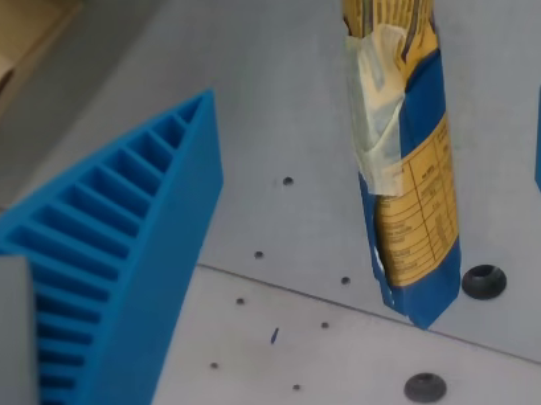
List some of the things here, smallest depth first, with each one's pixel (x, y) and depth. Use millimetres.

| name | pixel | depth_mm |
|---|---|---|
| black metal object | [486, 282] | 320 |
| black metal object | [422, 388] | 345 |

